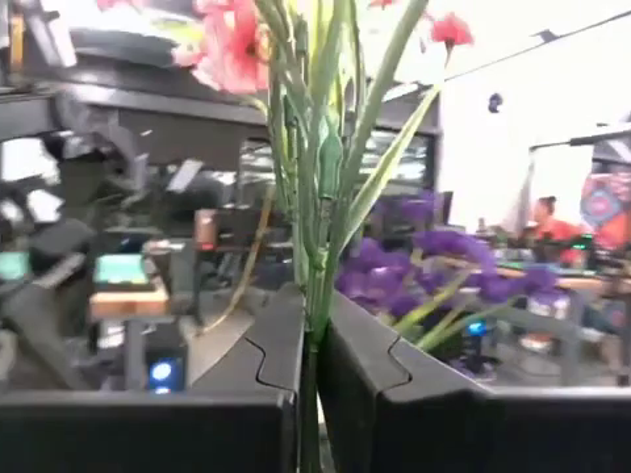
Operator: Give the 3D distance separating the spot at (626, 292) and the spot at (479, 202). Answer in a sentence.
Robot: It's about 1.55 m.
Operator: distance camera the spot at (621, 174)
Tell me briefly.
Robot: Roughly 3.79 m from the viewpoint.
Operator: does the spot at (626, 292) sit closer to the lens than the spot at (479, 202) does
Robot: yes
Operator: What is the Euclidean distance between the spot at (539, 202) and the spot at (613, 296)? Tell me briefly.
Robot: Roughly 1.17 m.
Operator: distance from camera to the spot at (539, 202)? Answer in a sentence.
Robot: It's about 3.96 m away.
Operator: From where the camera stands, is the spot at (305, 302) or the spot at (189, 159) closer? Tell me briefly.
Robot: Going with the spot at (305, 302).
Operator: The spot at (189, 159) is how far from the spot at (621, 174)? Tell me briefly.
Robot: 3.70 m
